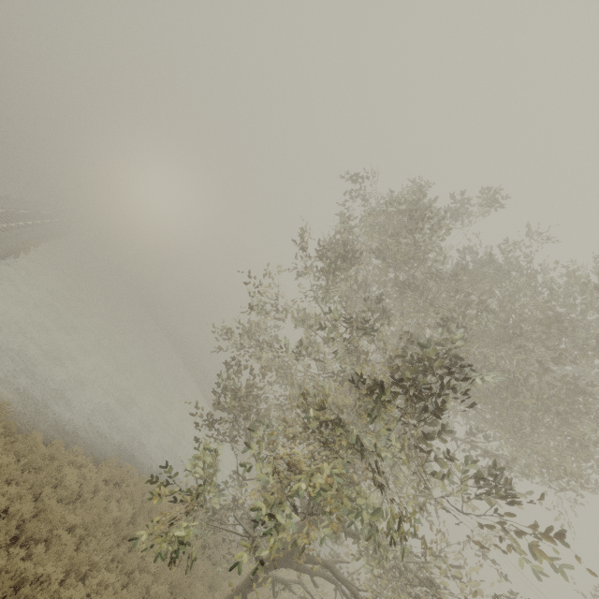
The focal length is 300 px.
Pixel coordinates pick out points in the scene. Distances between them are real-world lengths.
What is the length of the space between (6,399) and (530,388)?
18.3 m

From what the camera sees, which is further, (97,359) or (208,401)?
(208,401)

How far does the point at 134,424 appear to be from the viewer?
18.8 m

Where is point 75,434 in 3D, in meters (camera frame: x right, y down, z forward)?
(-9.89, 5.97, 13.21)

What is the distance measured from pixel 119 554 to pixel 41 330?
612 inches

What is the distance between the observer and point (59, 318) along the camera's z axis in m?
23.6

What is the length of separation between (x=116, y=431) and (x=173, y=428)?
8.48 m

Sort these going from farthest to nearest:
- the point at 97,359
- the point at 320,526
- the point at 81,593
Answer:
the point at 97,359 > the point at 81,593 > the point at 320,526

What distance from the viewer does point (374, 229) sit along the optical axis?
970 centimetres

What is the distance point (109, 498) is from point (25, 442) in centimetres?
371

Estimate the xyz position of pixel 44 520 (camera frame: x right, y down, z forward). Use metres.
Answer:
(-7.26, 6.30, 8.52)

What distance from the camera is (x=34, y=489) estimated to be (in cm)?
916

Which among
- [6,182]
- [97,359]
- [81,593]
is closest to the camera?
[81,593]

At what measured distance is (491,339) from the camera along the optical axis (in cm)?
969

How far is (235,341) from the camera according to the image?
1279 centimetres

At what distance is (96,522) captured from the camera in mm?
9914

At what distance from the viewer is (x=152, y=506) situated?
12961mm

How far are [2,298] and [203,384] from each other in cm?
3063

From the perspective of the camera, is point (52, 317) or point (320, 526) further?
point (52, 317)

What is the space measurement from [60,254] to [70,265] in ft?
7.33

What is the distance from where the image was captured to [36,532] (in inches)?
311

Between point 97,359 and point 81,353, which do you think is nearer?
point 81,353
